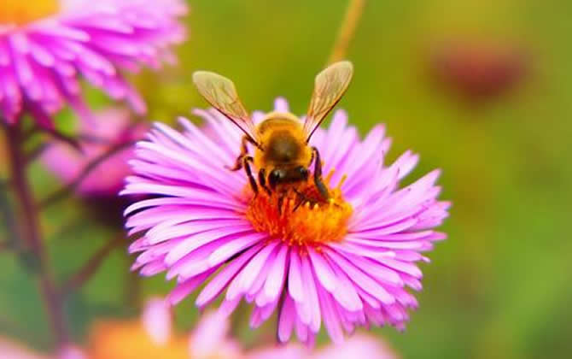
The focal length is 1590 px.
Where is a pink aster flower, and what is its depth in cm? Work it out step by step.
Location: (284, 243)
Opposite edges: (123, 191), (430, 248)
Size in pixels = sqrt((430 - 123)^2 + (248 - 191)^2) = 312 px
Actual size ≈ 3.4 cm
Distance from the camera = focal length * actual size / size in pixels = 1590 * 3.4 / 312 = 17.3 cm
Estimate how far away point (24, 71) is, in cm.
18.7
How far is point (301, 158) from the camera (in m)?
0.182
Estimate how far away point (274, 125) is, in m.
0.184
